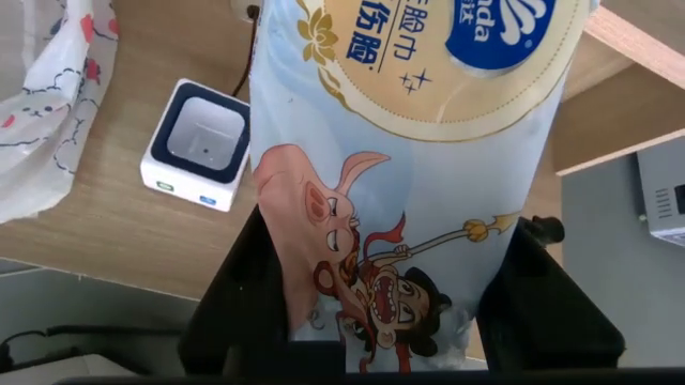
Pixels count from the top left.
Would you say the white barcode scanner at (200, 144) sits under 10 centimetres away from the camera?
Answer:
no
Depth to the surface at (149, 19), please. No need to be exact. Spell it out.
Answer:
forty-four centimetres
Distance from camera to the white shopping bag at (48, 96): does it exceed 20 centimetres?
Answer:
yes
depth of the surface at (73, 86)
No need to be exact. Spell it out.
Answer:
thirty-four centimetres
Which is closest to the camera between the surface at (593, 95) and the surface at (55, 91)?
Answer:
the surface at (55, 91)
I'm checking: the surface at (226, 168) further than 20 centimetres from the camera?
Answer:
yes
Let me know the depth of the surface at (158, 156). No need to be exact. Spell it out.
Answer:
thirty-five centimetres
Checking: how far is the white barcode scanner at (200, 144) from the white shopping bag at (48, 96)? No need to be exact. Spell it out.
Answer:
fourteen centimetres
